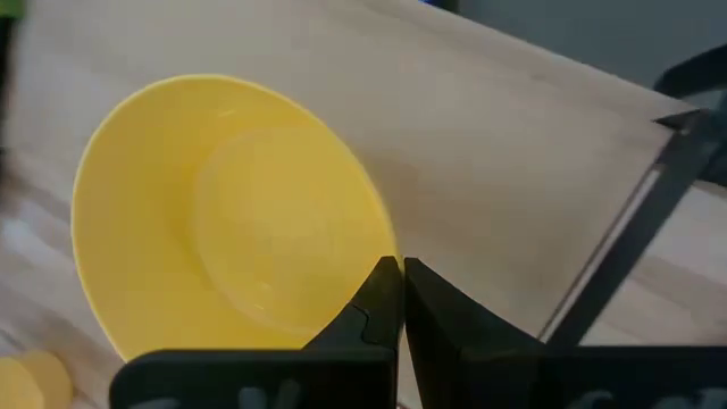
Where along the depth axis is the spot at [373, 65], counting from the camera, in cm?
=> 19.7 centimeters.
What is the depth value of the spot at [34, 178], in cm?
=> 49.7 centimeters.
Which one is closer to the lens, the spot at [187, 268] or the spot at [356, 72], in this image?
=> The spot at [187, 268].
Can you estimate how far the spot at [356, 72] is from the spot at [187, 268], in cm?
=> 13.0 centimeters.
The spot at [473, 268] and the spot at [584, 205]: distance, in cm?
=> 6.2 centimeters.
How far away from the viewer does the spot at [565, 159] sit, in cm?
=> 17.7 centimeters.
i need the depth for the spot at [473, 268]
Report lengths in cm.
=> 19.6 centimeters.
